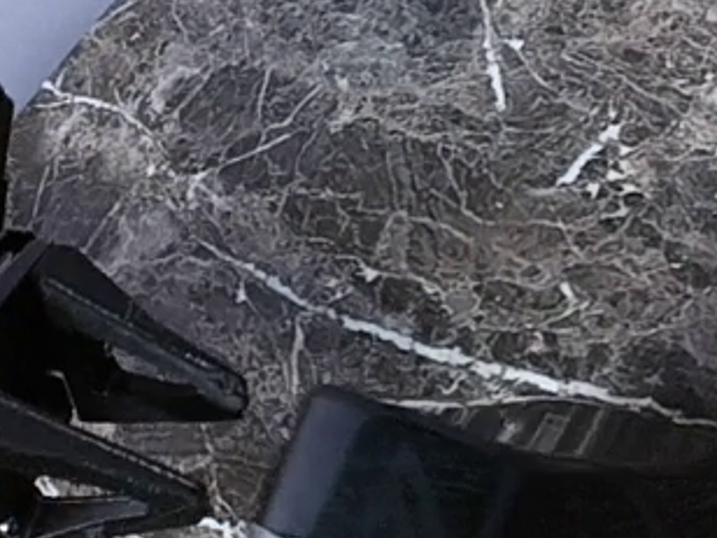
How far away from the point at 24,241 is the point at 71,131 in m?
0.297

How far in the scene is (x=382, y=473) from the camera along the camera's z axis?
11.7 centimetres

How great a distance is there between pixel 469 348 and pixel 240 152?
188mm

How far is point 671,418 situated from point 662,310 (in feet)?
0.145

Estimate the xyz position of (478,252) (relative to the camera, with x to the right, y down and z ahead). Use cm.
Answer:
(5.3, -0.7, 34.9)

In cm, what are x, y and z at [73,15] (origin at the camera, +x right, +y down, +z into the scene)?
(-24.6, -20.7, 62.4)

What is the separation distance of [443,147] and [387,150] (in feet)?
0.100

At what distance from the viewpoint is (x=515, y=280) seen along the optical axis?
335 mm

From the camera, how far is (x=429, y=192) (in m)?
0.376

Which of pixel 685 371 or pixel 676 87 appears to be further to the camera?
pixel 676 87

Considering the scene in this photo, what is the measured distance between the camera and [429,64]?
41.0cm

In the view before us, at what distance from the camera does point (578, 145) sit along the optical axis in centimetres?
34.8

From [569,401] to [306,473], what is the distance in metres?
0.203

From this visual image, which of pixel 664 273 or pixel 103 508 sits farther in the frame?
pixel 664 273

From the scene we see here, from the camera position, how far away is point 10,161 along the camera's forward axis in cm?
56.3

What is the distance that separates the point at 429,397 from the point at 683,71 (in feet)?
0.616

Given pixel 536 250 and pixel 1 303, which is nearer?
pixel 1 303

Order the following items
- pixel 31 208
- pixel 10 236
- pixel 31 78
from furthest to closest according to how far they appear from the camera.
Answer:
pixel 31 78, pixel 31 208, pixel 10 236

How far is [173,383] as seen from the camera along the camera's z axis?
26.7 cm

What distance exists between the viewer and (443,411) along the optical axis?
32.5cm

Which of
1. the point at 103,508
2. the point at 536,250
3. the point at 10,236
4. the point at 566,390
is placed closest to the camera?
the point at 103,508

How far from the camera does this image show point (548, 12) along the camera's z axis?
38.9 centimetres

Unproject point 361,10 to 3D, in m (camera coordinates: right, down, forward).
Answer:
(0.000, -0.151, 0.454)
